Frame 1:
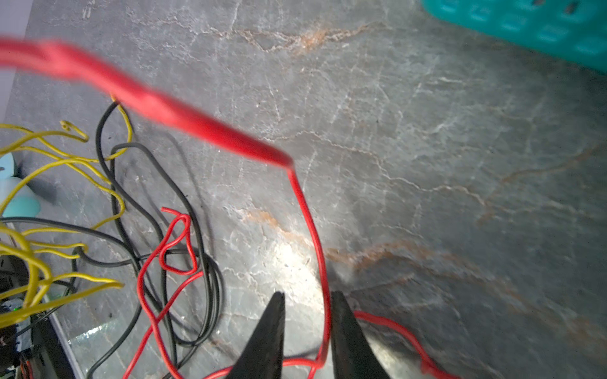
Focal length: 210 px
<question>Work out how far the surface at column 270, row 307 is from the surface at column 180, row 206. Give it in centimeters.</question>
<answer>approximately 11.5cm</answer>
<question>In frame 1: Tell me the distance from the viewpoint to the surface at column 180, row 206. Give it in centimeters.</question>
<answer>approximately 15.8cm</answer>
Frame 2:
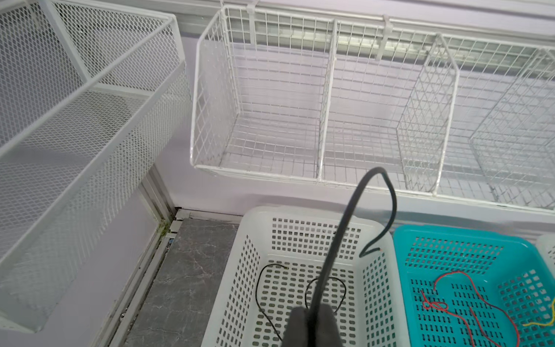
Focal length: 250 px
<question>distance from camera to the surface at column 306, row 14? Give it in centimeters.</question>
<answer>approximately 26.7cm</answer>
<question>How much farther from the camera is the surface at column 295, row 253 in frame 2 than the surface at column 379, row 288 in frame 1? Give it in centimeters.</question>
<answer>38.5cm</answer>
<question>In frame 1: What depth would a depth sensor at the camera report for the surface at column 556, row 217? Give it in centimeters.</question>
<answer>approximately 7.9cm</answer>
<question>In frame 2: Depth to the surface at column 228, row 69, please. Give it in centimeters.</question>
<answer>approximately 34.3cm</answer>
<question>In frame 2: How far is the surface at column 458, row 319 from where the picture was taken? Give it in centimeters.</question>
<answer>approximately 40.6cm</answer>
